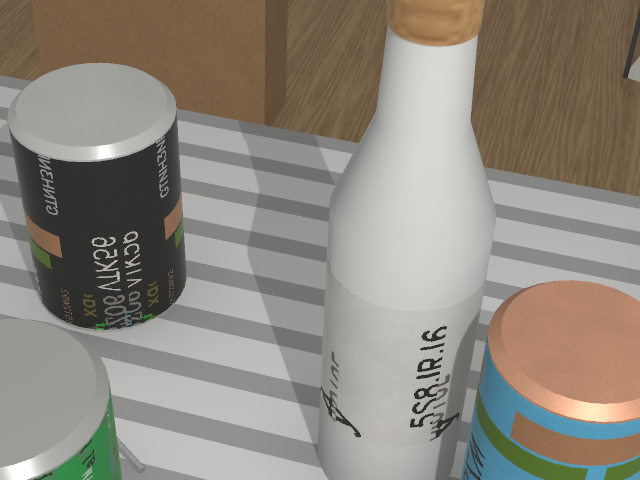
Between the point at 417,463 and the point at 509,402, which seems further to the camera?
the point at 417,463

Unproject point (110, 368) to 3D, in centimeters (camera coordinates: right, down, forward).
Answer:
(-9.8, 6.0, 52.9)

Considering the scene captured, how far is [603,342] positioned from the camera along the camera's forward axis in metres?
0.381

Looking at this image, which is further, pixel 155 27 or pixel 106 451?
pixel 155 27

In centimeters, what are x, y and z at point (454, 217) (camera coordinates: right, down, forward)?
(4.5, -0.8, 38.1)

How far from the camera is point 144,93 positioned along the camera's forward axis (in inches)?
19.95

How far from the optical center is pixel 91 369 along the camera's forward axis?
14.98 inches

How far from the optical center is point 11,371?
0.379 m

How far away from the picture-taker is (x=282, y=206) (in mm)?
623

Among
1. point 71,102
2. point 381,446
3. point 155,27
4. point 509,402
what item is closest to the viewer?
point 509,402

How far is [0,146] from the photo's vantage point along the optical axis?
2.154 ft

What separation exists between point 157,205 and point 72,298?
0.064 meters

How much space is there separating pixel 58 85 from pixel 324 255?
166mm

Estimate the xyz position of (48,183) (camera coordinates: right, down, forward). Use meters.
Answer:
(-0.117, -0.024, 0.487)

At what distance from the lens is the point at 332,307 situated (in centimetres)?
42.3

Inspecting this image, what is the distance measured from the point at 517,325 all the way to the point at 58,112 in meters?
0.227

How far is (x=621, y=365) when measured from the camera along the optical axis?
37.3cm

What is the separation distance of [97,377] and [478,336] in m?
0.231

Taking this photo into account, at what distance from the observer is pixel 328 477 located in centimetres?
48.4

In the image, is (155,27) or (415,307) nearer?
(415,307)

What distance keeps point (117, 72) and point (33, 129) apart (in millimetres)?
55

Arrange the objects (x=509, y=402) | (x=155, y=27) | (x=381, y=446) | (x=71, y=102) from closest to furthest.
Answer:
(x=509, y=402) → (x=381, y=446) → (x=71, y=102) → (x=155, y=27)
